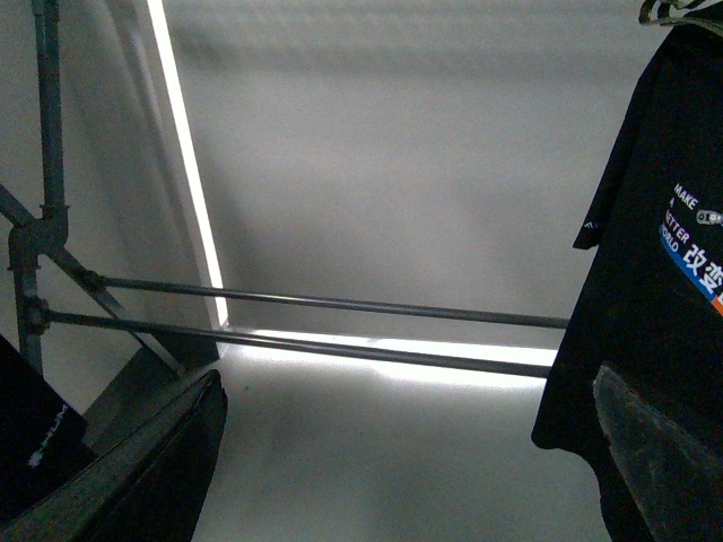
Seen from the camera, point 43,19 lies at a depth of 105.9 centimeters.
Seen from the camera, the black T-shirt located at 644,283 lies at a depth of 63.1 centimeters.
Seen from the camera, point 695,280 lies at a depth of 53.5 centimeters.
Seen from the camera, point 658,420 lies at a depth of 7.9 centimeters.
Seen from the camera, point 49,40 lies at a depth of 107.7 centimeters.
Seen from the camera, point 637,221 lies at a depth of 62.5 centimeters.
